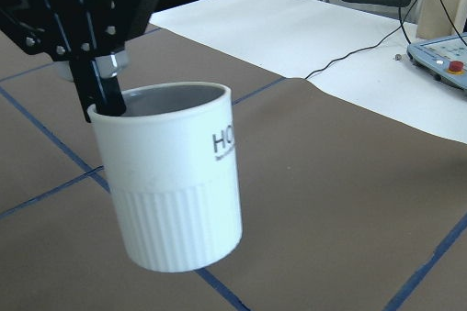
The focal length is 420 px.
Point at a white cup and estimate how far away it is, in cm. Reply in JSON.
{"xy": [167, 152], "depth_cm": 22.7}
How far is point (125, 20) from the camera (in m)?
0.246
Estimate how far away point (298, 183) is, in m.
0.554
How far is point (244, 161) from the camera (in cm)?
59.8
